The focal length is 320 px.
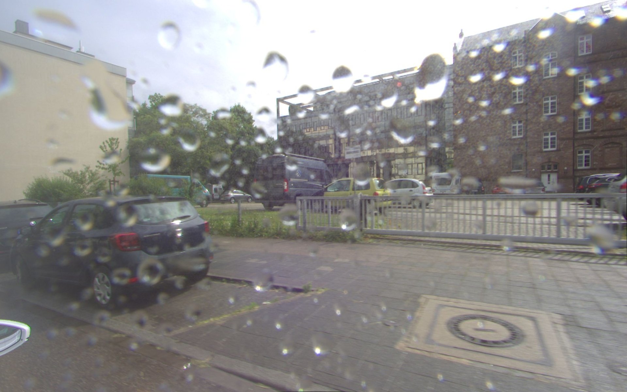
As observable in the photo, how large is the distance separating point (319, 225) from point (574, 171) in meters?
37.0

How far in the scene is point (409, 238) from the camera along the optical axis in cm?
842

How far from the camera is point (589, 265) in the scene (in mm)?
5512

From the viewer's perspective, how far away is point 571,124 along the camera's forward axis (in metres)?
34.1

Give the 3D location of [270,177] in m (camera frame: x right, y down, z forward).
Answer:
(-2.01, -1.10, 14.97)

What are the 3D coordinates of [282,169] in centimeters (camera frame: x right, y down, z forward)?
(-141, -143, 1448)

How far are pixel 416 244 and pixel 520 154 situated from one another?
37.4m

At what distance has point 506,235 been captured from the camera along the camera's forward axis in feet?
26.8

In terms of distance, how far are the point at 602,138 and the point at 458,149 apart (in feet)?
45.0

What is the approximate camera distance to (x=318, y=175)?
16.7 metres

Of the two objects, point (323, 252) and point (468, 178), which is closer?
point (323, 252)

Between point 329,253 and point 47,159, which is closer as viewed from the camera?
point 329,253

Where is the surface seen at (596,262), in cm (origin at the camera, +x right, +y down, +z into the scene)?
(501, 103, 569)

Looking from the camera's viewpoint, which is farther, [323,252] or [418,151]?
[418,151]

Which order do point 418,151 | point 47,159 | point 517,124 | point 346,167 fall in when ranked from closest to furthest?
point 47,159 → point 517,124 → point 418,151 → point 346,167

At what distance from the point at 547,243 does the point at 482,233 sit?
187 centimetres

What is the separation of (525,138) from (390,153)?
16111 mm

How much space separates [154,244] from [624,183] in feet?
35.8

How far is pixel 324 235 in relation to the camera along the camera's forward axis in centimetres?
876

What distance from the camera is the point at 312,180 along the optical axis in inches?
629

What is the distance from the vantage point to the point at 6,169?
29092mm

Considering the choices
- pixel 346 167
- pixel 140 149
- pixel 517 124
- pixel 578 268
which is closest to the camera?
pixel 578 268

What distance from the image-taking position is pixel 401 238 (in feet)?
27.3
